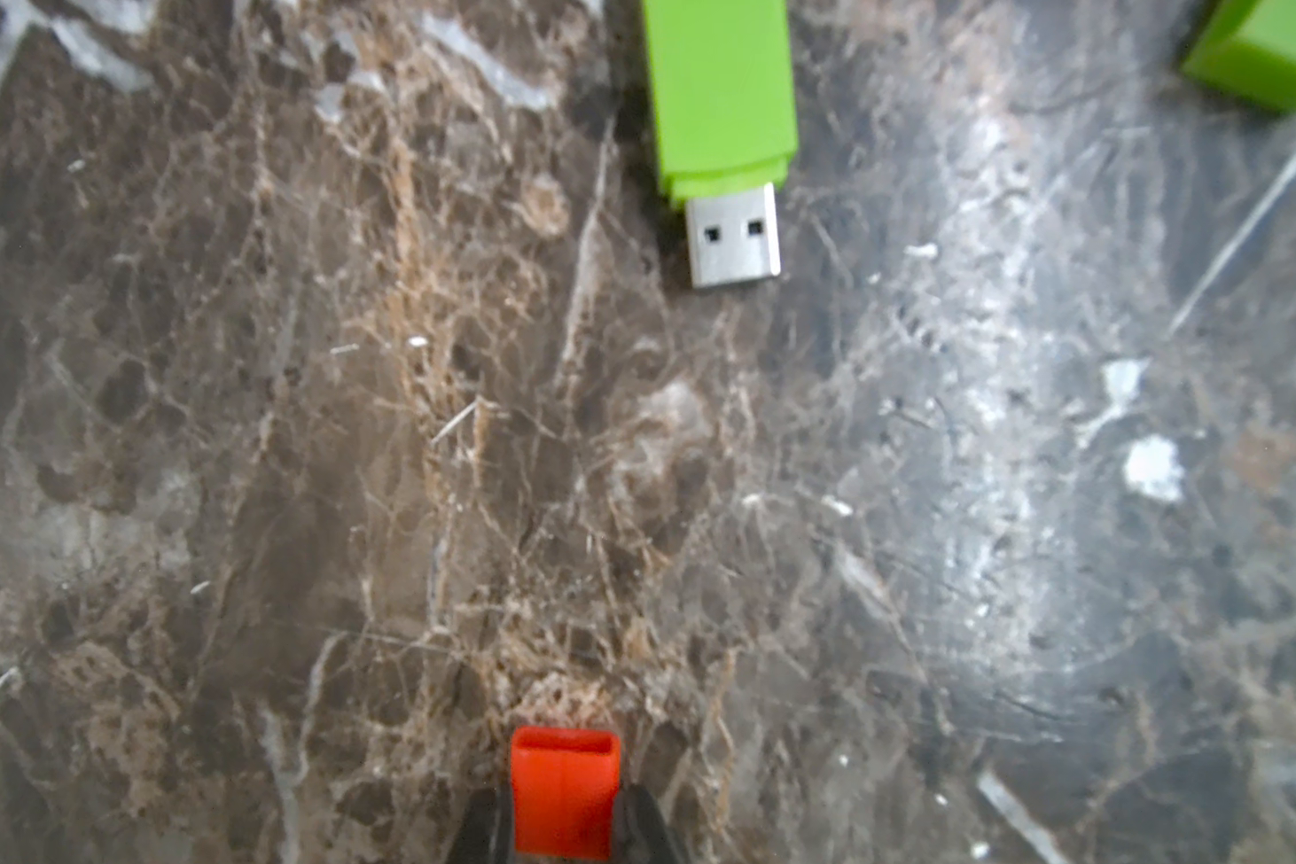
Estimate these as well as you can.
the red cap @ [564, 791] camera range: 9.1cm
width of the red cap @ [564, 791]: 1.6cm
